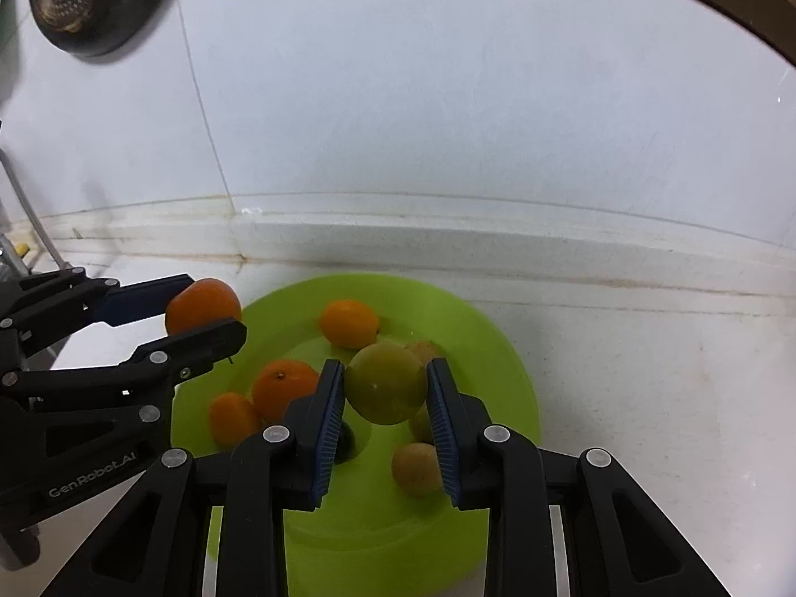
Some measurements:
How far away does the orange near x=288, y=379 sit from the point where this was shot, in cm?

Estimated at 17.6 cm.

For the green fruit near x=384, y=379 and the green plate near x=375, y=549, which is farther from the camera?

The green plate is the more distant one.

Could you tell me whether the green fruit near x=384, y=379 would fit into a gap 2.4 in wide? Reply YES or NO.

YES

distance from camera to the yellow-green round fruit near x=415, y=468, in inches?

Approximately 5.8 in.

